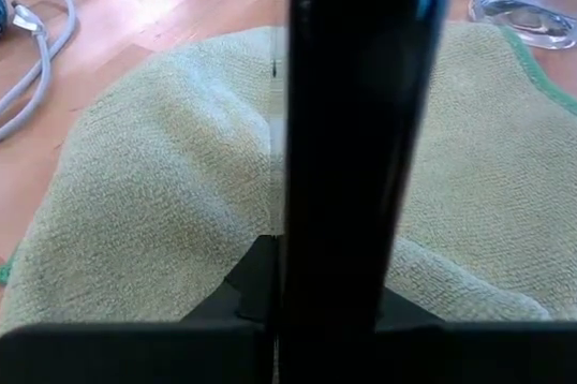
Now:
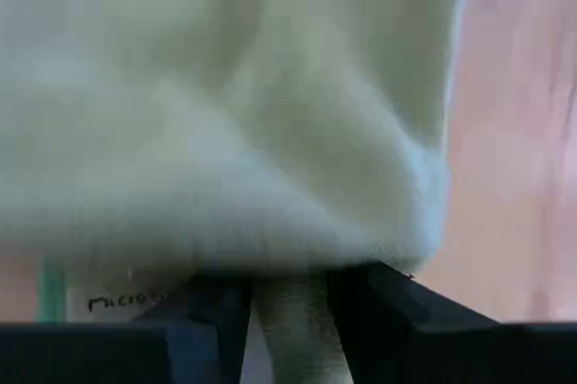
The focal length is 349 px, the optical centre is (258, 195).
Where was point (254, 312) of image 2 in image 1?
moved
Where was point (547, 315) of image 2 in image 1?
out of view
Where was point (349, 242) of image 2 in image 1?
moved
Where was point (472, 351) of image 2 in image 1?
on the gripper
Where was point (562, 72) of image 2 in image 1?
out of view
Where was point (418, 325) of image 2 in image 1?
on the gripper
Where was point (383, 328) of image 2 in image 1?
on the gripper
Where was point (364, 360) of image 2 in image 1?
on the gripper
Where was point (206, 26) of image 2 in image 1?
out of view
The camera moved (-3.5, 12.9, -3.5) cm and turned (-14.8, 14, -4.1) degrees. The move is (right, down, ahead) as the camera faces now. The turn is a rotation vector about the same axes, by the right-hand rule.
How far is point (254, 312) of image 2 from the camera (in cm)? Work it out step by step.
Match in image 1: it moved, so can't triangulate
Depth by eye: about 10.0 cm
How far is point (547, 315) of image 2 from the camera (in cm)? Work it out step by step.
Match in image 1: out of view, so can't triangulate
Depth by eye: about 13.8 cm
